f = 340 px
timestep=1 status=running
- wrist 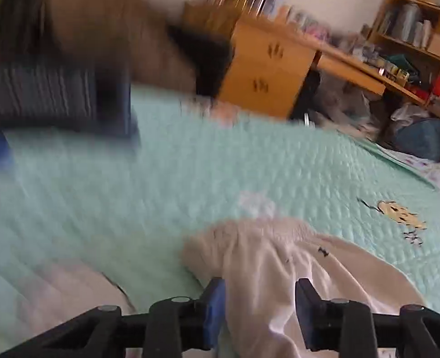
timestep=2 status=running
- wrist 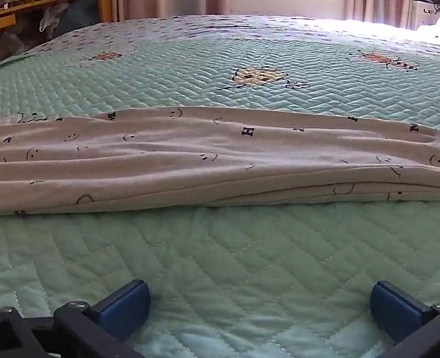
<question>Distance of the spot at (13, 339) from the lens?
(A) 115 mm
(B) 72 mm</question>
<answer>B</answer>
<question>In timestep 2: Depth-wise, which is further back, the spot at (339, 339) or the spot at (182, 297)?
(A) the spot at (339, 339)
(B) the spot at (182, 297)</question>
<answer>B</answer>
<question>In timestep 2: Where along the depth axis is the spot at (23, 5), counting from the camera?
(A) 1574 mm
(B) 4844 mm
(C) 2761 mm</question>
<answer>A</answer>
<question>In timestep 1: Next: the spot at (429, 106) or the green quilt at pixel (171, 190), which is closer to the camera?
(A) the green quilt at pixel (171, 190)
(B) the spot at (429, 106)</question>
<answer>A</answer>
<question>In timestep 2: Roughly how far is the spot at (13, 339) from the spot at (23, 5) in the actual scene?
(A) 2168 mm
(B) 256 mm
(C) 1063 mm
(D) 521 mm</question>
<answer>A</answer>
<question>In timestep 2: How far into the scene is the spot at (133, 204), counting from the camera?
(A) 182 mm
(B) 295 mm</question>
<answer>A</answer>
